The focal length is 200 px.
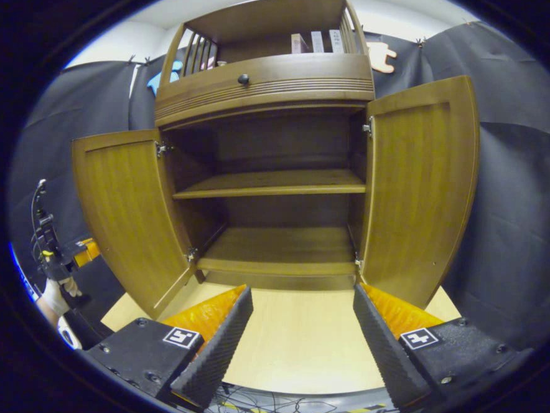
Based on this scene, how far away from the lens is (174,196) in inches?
22.65

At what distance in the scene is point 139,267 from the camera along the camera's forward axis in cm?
43.2

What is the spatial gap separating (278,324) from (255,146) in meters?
0.730

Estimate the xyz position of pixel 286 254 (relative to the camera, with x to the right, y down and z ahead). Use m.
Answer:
(0.038, 0.194, 0.694)

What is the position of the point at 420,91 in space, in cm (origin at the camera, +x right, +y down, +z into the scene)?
(19.9, -19.4, 18.3)

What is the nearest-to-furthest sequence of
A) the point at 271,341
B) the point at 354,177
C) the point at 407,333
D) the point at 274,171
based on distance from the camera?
the point at 407,333, the point at 271,341, the point at 354,177, the point at 274,171

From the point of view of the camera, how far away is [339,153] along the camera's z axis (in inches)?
28.58

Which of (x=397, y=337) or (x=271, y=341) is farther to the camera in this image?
(x=271, y=341)

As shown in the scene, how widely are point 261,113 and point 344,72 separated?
0.830 ft

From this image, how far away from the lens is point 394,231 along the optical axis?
0.341 m

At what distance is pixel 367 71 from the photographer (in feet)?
1.104

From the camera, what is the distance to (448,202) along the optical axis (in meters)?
0.175

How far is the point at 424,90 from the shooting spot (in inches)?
6.87

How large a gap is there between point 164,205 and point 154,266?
0.208 metres

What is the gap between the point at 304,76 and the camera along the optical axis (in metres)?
0.376

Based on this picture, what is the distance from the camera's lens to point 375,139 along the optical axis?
0.384 m

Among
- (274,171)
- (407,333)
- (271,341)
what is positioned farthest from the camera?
(274,171)

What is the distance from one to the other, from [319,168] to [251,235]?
429 millimetres

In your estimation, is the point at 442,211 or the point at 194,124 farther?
the point at 194,124

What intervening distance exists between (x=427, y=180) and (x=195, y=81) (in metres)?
0.599

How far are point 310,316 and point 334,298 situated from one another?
0.356ft

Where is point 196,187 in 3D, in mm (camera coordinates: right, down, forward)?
(-260, -70, 624)

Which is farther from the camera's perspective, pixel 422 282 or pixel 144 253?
pixel 144 253
